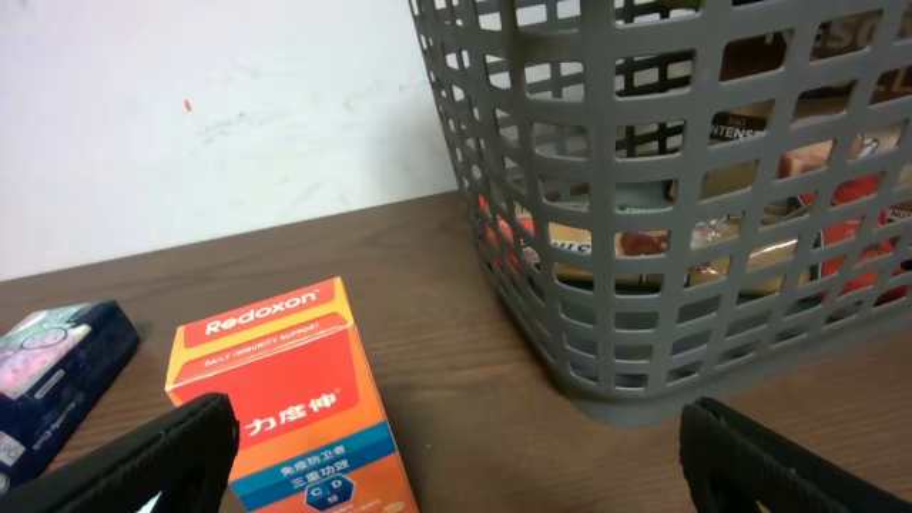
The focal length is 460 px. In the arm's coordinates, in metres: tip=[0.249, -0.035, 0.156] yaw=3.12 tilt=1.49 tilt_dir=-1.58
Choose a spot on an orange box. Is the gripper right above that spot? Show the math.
Orange box: pixel (274, 354)
Where the gripper would land: below the picture
Error right in the picture ≈ -0.072 m
Error up in the picture ≈ 0.061 m
Picture right, in the arm's axes = (cos(yaw), sin(yaw)) = (cos(3.12), sin(3.12)) = (-1.000, 0.022)
Picture up, in the arm's axes = (-sin(yaw), cos(yaw)) = (-0.022, -1.000)
Move = error right × picture right + error up × picture up = -0.072 × (-1.000, 0.022) + 0.061 × (-0.022, -1.000) = (0.071, -0.063) m
Target = tip + move = (0.249, -0.035) + (0.071, -0.063) = (0.320, -0.098) m
Distance to move = √(0.071² + (-0.063)²) = 0.095 m
Lined up (within 0.02 m)? 0.095 ≥ 0.02, so no
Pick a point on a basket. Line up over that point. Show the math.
Basket: pixel (647, 116)
Where the gripper would land: below the picture
Error right in the picture ≈ 0.069 m
Error up in the picture ≈ 0.095 m
Picture right, in the arm's axes = (cos(yaw), sin(yaw)) = (cos(3.12), sin(3.12)) = (-1.000, 0.022)
Picture up, in the arm's axes = (-sin(yaw), cos(yaw)) = (-0.022, -1.000)
Move = error right × picture right + error up × picture up = 0.069 × (-1.000, 0.022) + 0.095 × (-0.022, -1.000) = (-0.071, -0.093) m
Target = tip + move = (0.249, -0.035) + (-0.071, -0.093) = (0.178, -0.128) m
Distance to move = √((-0.071)² + (-0.093)²) = 0.117 m
Lined up before the move (within 0.02 m)? 0.117 ≥ 0.02, so no
